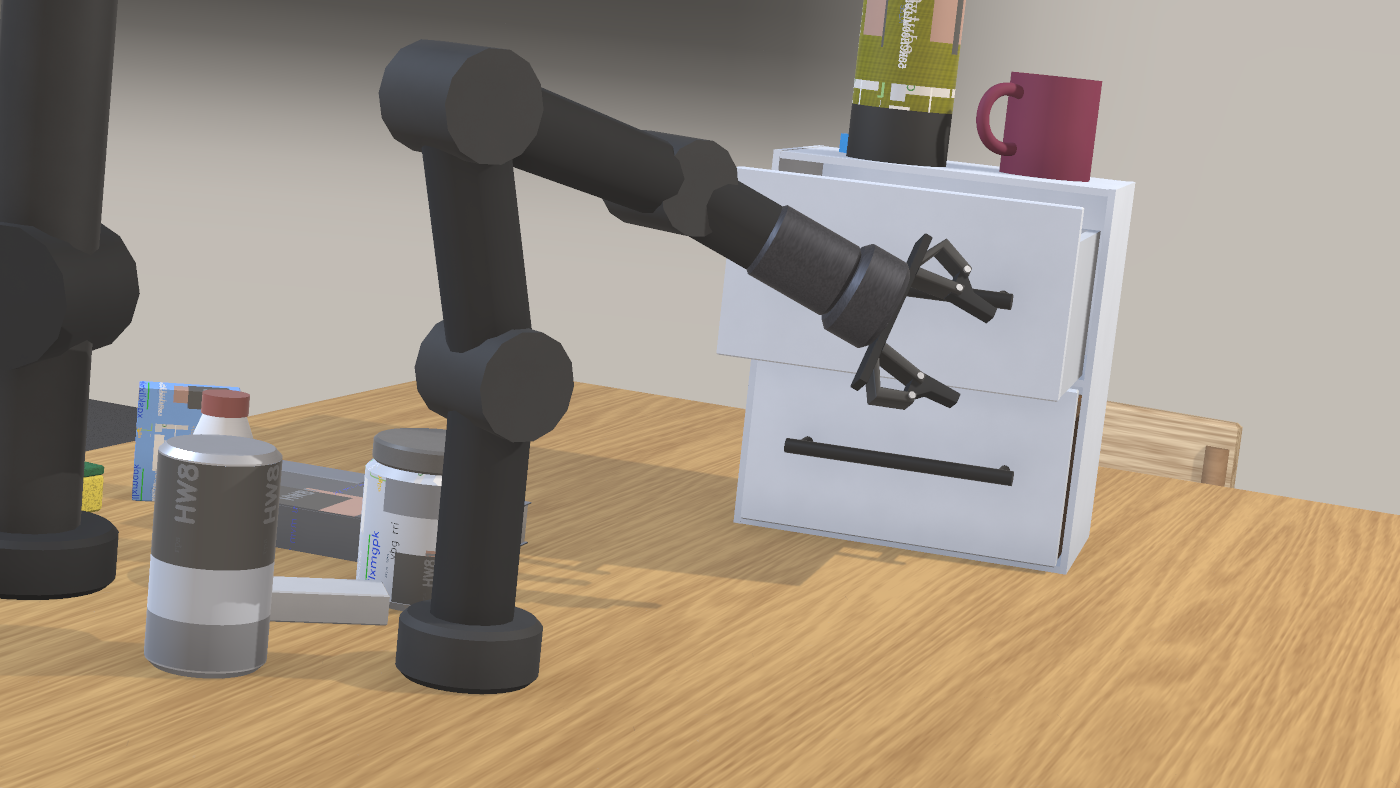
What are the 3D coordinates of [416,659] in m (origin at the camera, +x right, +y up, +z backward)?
(-0.155, -0.145, -1.313)

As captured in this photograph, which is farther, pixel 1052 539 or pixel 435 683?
pixel 1052 539

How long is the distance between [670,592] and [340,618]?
255mm

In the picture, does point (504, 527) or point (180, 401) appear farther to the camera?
point (180, 401)

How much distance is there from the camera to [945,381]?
5.380 feet

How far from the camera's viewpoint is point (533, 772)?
46.76 inches

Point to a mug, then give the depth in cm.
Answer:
(1044, 125), 179.2 cm

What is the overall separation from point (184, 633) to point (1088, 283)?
746 mm

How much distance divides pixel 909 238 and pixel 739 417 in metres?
0.722

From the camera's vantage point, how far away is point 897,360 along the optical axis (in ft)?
4.992

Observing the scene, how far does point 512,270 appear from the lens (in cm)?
128.8

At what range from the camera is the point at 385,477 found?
1.461m

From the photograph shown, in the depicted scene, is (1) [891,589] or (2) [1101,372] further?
(2) [1101,372]

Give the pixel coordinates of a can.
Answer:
(212,555)

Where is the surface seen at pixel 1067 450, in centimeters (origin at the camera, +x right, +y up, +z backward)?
(26.8, -4.1, -175.3)

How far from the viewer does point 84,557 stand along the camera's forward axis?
4.657 feet

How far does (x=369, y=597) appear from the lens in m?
1.427

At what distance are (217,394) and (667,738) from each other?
42.9cm

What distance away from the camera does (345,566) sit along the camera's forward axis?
157.0cm
